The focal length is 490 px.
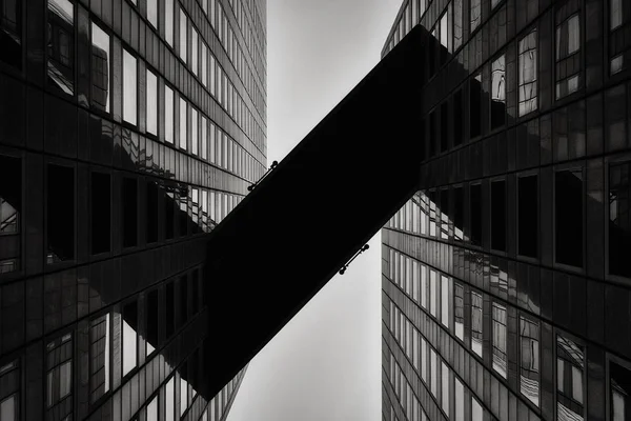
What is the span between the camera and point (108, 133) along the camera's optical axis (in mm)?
17406

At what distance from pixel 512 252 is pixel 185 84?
65.5ft

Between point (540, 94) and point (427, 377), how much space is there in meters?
22.2

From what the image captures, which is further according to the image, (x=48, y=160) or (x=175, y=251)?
(x=175, y=251)

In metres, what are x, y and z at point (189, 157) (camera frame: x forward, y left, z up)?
(28.78, 7.43, 3.14)

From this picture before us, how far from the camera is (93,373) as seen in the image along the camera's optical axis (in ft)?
52.5

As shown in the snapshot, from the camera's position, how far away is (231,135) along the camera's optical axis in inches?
1713

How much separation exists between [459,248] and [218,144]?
821 inches

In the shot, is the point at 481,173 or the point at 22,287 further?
the point at 481,173

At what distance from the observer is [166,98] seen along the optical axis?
2453 centimetres

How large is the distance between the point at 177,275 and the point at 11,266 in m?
14.4

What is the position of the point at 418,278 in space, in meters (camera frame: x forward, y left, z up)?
(35.28, -7.44, -4.92)

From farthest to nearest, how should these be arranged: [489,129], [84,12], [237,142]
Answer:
[237,142] > [489,129] > [84,12]

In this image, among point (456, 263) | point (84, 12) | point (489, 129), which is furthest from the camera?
point (456, 263)

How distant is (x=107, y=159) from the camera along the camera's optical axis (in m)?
17.3

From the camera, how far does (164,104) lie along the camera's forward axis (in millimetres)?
24125

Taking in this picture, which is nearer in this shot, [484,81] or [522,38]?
[522,38]

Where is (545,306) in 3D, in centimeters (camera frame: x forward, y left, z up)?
(1555, -734, -308)

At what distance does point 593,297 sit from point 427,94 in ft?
65.4

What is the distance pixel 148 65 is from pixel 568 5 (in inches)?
656

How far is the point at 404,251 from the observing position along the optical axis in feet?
132

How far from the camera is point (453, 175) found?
974 inches

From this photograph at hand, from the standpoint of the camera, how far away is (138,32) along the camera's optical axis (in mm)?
20625
